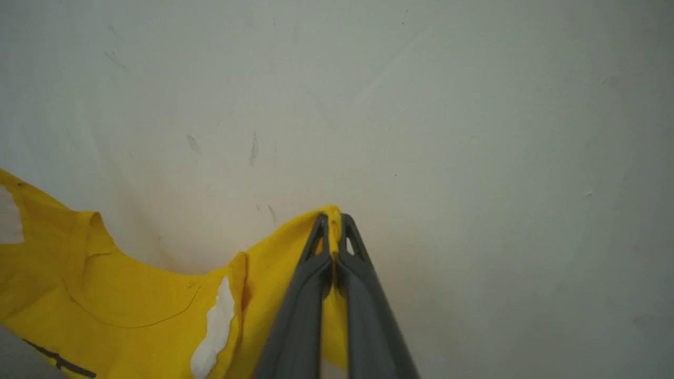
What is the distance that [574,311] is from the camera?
156mm

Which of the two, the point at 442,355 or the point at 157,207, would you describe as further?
the point at 157,207

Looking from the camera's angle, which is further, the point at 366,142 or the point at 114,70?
the point at 114,70

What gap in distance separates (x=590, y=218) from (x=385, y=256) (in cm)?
11.9

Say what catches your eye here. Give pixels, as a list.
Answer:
- garment [132,295]

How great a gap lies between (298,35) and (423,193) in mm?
121

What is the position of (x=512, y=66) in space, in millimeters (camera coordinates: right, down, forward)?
(87, -60, 124)

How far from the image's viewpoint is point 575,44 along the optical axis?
11.3cm

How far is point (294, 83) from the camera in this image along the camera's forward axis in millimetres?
164

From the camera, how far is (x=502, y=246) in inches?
6.17

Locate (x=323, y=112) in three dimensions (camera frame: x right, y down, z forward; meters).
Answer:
(-0.007, -0.048, 0.164)

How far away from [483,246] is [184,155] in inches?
9.24

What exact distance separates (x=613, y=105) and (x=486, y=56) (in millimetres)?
63

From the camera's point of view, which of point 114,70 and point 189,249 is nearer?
point 114,70

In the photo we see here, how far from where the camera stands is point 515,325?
17.3 centimetres

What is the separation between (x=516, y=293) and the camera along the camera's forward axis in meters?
0.165

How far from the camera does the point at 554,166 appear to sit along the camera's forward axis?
5.25 inches

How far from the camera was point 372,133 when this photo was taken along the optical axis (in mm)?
159
